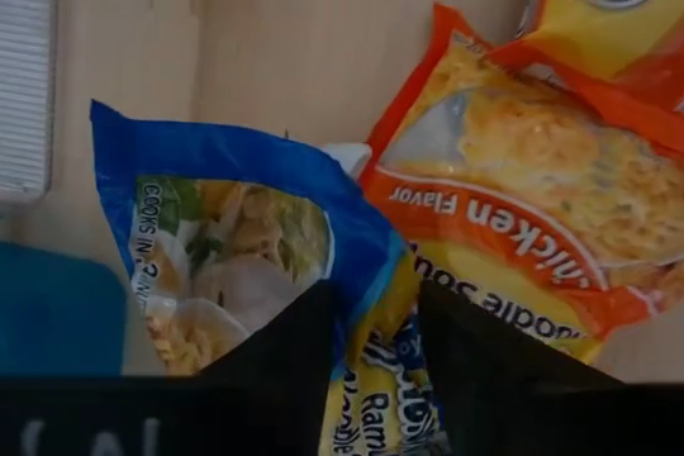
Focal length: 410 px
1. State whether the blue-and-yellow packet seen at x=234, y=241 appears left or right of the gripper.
left
